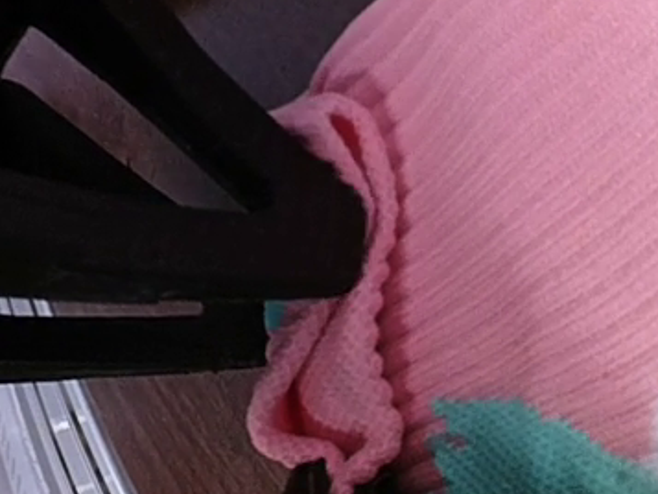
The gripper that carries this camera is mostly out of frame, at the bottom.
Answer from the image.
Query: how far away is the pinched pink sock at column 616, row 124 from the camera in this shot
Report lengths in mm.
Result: The pinched pink sock at column 616, row 124 appears at a camera distance of 69 mm.
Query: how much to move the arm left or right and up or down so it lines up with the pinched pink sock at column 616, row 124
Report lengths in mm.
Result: To face the pinched pink sock at column 616, row 124 head-on, the hand should translate 32 mm to the right and 63 mm up.
